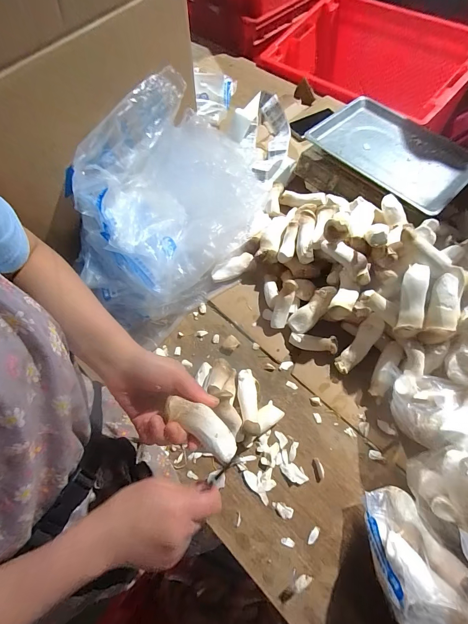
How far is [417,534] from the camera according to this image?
0.384 meters

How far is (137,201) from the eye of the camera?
21.30 inches

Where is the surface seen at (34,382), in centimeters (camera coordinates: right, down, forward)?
(-16.6, 5.9, 24.7)

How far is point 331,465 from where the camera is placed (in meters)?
0.486

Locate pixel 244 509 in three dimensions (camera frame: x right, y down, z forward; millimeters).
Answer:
(17, 302, 455)

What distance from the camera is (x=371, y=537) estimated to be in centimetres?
40.5

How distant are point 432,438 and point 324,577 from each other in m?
0.249

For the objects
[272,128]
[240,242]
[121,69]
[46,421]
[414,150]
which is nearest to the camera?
[46,421]

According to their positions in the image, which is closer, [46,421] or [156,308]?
[46,421]

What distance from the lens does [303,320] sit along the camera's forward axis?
1.838 ft

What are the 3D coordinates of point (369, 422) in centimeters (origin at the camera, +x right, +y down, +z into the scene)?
(23.5, 19.1, 51.5)

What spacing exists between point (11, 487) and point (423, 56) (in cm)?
166.4

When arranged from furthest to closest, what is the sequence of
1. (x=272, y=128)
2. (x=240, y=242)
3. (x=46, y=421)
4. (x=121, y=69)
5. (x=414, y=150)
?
(x=272, y=128) > (x=414, y=150) > (x=240, y=242) > (x=121, y=69) > (x=46, y=421)

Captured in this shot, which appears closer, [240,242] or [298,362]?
[298,362]

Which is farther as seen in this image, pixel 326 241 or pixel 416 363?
pixel 326 241

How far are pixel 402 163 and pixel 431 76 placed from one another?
2.854ft

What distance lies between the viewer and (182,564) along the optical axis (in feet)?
3.175

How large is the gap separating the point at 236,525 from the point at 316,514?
124mm

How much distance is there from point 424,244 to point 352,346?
0.670ft

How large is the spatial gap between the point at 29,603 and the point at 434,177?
2.976ft

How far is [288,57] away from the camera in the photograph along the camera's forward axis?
1075mm

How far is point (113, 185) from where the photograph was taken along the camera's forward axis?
0.482m

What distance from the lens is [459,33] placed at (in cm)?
99.2
